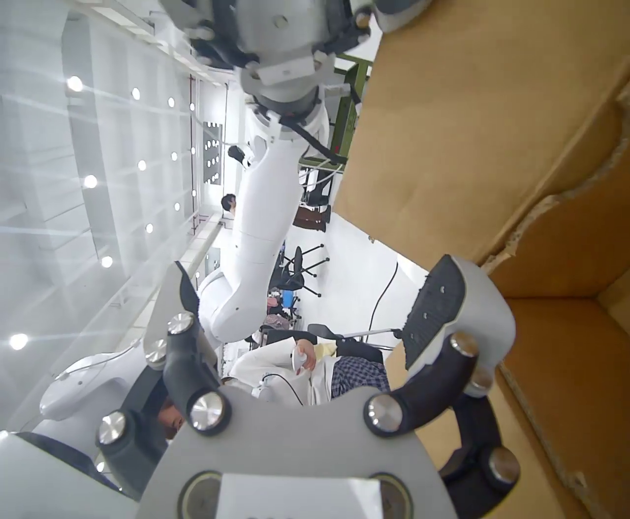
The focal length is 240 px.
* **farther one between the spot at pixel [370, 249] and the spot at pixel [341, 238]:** The spot at pixel [341, 238]
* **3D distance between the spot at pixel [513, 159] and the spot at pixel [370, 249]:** 1980 mm
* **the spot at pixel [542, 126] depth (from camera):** 106 mm
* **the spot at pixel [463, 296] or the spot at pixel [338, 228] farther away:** The spot at pixel [338, 228]
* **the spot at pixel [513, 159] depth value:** 121 mm
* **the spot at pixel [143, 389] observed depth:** 72 mm
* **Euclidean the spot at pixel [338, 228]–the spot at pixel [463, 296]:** 2872 mm
